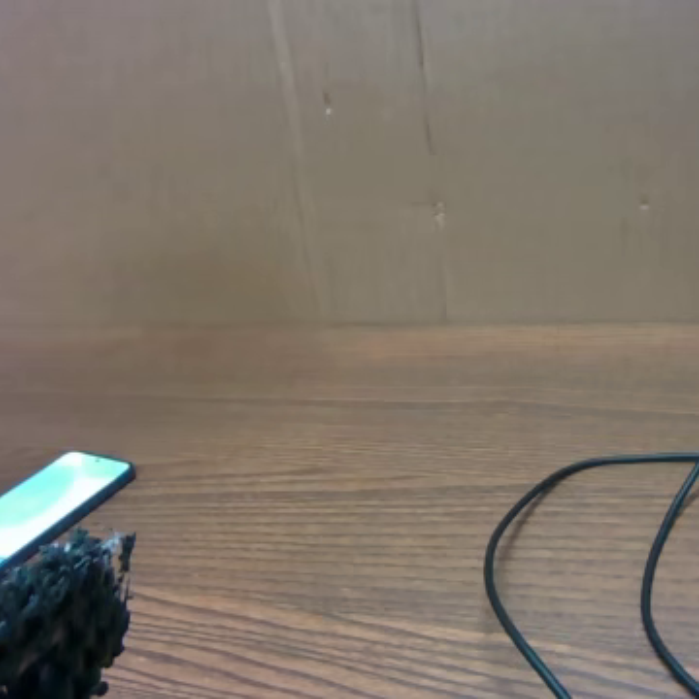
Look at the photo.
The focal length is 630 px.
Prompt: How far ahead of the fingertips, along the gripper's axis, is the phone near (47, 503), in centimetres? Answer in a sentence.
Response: Looking down the gripper's axis, the fingertips are behind the phone near (47, 503) by 27.3 centimetres.

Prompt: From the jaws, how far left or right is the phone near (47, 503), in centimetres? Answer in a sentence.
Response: The lateral shift required before the jaws line up with the phone near (47, 503) is 27.3 centimetres left.

